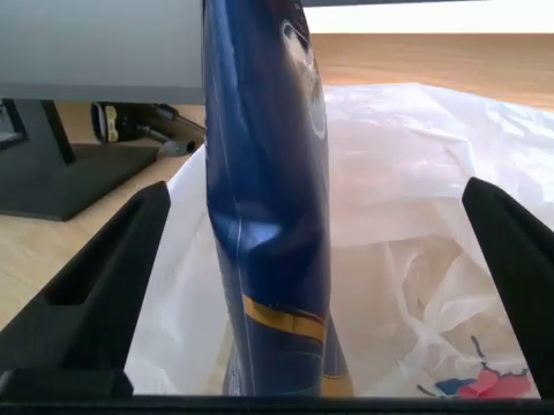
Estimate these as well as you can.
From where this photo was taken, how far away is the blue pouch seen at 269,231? Around 77 mm.
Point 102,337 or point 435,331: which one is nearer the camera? Point 102,337.
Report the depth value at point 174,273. Around 159 mm.
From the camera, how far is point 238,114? Around 69 mm.
